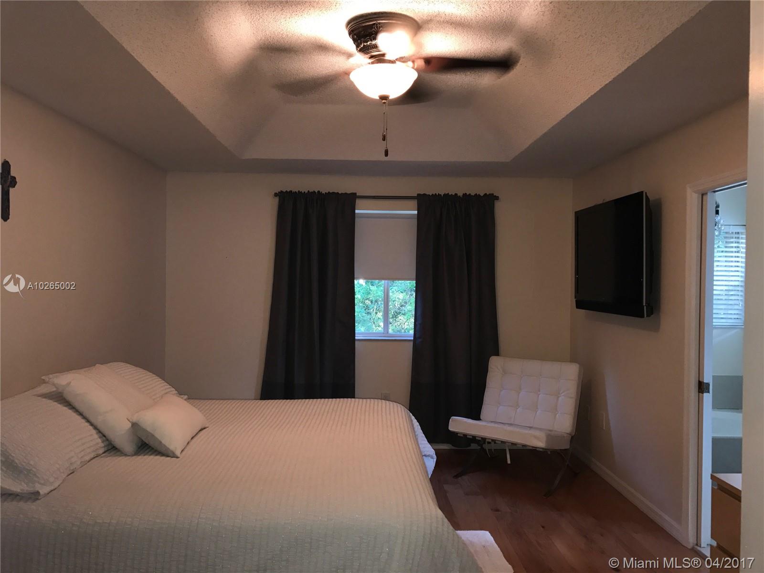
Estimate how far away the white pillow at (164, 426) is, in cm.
312.5
